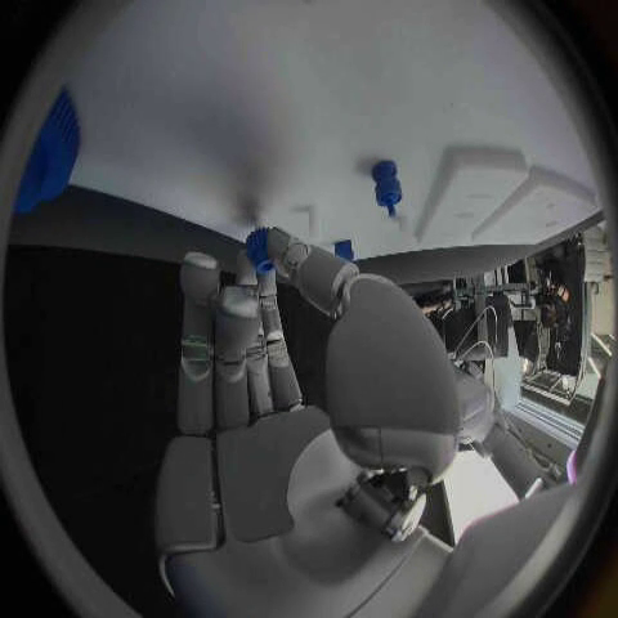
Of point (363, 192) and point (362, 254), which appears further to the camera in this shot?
point (362, 254)

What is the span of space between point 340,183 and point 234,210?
0.070 meters

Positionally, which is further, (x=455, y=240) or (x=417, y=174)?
(x=455, y=240)

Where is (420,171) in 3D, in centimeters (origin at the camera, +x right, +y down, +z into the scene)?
(6.4, -6.0, 7.2)

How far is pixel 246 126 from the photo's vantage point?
0.051 meters

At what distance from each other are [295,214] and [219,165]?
0.064 meters

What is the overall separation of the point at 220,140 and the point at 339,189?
0.226 ft

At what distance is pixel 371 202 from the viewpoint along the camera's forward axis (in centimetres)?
10.7

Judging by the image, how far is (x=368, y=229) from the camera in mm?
149

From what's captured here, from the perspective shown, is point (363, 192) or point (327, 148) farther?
point (363, 192)

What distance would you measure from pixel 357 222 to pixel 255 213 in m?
0.082

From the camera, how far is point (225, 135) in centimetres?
5.2

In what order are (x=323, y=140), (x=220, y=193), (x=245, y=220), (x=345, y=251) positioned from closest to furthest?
(x=323, y=140) → (x=220, y=193) → (x=245, y=220) → (x=345, y=251)

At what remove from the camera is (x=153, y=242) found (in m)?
0.132

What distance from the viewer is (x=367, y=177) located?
82 millimetres

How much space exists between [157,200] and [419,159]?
0.147m

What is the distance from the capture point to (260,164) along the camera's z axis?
0.234 ft

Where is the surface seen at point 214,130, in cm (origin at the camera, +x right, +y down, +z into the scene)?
(-3.5, -5.6, 4.9)

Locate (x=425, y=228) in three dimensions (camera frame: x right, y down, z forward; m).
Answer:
(0.106, -0.056, 0.123)

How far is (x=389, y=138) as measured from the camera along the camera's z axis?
5.6cm

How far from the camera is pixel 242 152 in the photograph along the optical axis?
0.063 m

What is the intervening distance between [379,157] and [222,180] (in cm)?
8.1

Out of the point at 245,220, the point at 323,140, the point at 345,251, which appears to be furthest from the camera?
the point at 345,251
